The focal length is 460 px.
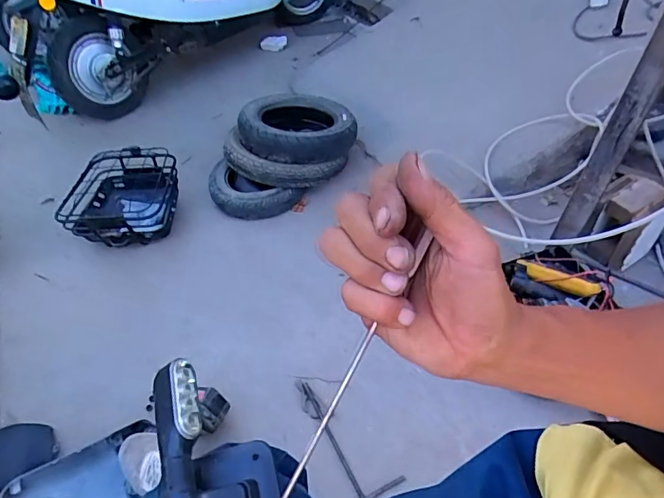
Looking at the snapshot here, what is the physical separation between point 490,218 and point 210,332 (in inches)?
34.12

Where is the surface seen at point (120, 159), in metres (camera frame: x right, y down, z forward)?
(-0.630, -0.267, 1.384)

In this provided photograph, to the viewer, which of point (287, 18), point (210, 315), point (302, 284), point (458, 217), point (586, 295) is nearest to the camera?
point (458, 217)

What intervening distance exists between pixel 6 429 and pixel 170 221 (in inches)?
24.87

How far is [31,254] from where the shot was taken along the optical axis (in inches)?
53.36

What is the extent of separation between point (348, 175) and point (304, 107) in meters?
0.275

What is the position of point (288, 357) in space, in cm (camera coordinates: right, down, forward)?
(-10.5, 26.1, 112.1)

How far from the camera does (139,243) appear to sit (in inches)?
51.88

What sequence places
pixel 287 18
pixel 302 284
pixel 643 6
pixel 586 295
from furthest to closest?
pixel 287 18 → pixel 643 6 → pixel 302 284 → pixel 586 295

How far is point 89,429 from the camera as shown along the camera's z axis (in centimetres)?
103.1

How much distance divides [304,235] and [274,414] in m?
0.556

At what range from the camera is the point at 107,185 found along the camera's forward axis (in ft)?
4.573

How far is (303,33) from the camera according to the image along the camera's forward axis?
6.846 feet

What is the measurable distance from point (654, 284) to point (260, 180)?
108.3cm

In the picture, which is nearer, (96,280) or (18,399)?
(18,399)

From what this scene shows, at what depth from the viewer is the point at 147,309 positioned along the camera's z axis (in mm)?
1180

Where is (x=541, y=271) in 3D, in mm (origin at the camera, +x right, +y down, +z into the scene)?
(462, 50, 1025)

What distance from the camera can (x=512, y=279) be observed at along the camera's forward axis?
1.037 m

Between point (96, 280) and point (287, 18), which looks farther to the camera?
point (287, 18)

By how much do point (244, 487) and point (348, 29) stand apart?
2119 millimetres

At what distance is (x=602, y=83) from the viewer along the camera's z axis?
1.401m

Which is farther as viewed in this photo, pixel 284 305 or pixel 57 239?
pixel 57 239

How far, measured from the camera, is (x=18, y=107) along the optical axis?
1707mm
